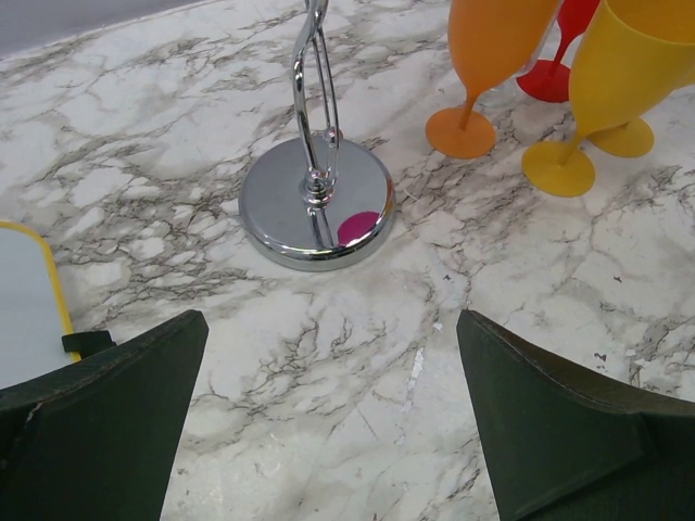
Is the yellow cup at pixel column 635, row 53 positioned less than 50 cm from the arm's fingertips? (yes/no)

Yes.

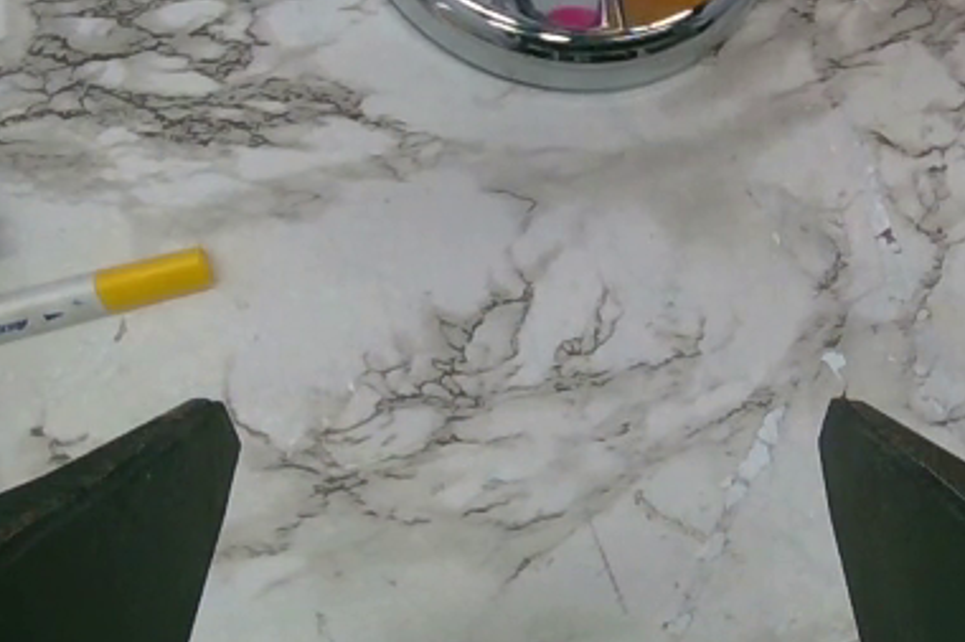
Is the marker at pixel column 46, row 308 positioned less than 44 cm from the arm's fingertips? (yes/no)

Yes.

